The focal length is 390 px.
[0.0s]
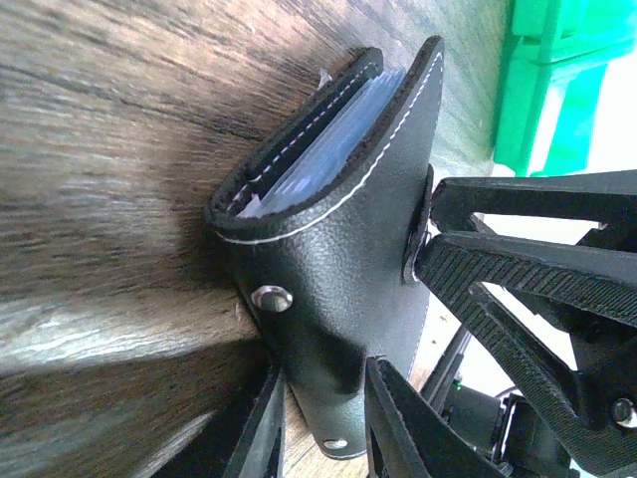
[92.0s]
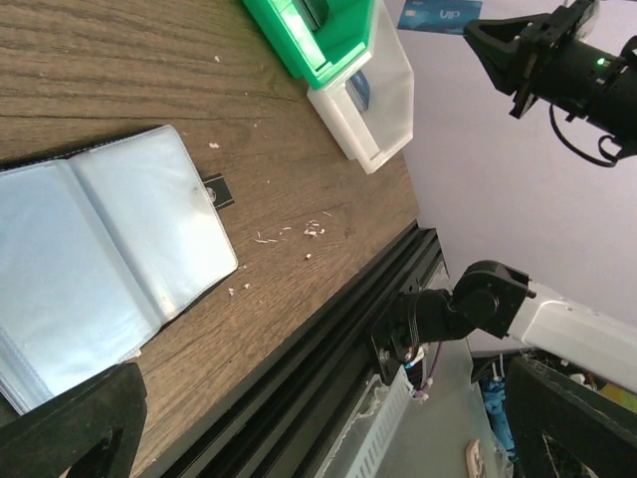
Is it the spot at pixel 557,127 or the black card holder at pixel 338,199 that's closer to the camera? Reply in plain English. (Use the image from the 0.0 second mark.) From the camera's viewpoint, the closer of the spot at pixel 557,127 and the black card holder at pixel 338,199 is the black card holder at pixel 338,199.
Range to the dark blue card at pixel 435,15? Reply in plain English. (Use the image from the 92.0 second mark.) From the look of it, the dark blue card at pixel 435,15 is 43.0 centimetres from the camera.
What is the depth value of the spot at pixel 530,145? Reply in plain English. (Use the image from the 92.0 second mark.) The camera is separated from the spot at pixel 530,145 by 65.4 centimetres.
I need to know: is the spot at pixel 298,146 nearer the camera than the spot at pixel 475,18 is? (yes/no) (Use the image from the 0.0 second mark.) yes
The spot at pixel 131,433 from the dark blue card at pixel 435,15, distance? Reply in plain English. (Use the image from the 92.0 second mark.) The estimated distance from the dark blue card at pixel 435,15 to the spot at pixel 131,433 is 48.3 centimetres.
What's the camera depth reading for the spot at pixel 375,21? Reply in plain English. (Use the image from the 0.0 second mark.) The distance between the lens and the spot at pixel 375,21 is 10.0 centimetres.
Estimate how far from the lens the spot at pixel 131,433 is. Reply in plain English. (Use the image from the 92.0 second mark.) In camera coordinates, the spot at pixel 131,433 has a depth of 8.9 centimetres.
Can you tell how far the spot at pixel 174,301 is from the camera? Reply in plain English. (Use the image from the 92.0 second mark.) The camera sees the spot at pixel 174,301 at a depth of 21.5 centimetres.
